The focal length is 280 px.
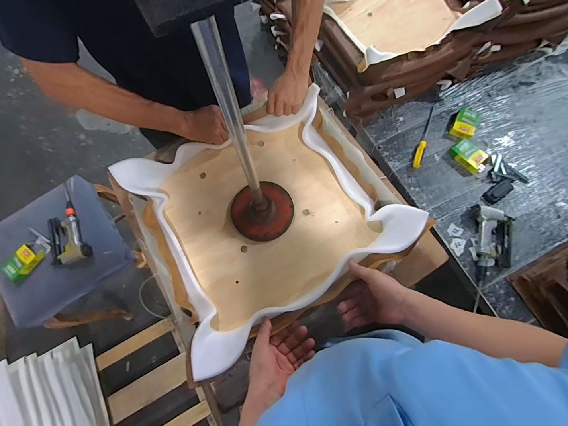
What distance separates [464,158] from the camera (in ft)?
3.355

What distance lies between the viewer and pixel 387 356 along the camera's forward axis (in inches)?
12.35

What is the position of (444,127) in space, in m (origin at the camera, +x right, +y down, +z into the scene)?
(0.631, -0.337, 1.088)

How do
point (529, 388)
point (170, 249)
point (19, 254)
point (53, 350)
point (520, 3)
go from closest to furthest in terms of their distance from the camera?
point (529, 388), point (170, 249), point (520, 3), point (19, 254), point (53, 350)

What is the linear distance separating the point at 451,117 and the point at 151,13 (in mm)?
1225

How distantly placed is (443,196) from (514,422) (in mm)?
924

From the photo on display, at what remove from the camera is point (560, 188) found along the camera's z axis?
0.983 m

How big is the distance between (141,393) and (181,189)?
1.399 m

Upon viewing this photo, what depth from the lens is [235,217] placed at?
25.60 inches

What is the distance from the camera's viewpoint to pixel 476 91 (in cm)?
113.4

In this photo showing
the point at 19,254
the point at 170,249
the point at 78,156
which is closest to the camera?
the point at 170,249

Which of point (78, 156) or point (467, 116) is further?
point (78, 156)

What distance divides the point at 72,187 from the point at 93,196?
76 mm

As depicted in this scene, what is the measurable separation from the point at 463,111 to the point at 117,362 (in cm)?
208.8

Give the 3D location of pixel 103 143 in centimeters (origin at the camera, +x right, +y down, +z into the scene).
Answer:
(-128.0, -49.4, 196.7)

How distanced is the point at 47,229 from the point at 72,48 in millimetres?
842

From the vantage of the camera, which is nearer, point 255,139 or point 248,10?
point 255,139

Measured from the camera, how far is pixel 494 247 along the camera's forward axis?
931 mm

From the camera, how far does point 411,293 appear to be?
19.13 inches

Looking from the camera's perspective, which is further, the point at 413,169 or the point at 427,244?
the point at 413,169

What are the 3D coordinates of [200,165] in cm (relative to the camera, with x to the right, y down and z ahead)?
(-21.3, -12.2, 70.6)

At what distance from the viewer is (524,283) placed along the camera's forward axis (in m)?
0.874

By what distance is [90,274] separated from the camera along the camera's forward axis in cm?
103.5
